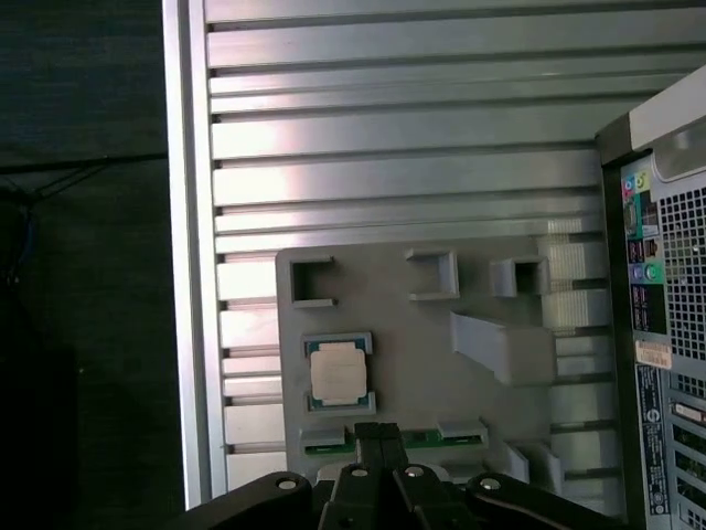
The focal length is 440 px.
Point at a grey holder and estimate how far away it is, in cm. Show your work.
Location: (519, 353)
Endpoints: (498, 380), (506, 324)
Apparent span = √((506 - 498)² + (380 - 324)²) = 57 px
Physical span ≈ 2.9 cm
Depth = focal length · physical span / apparent span = 440 · 2.9 / 57 = 22.4 cm
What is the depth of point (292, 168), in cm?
37.1
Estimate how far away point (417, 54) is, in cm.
37.5
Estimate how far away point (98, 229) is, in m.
1.221
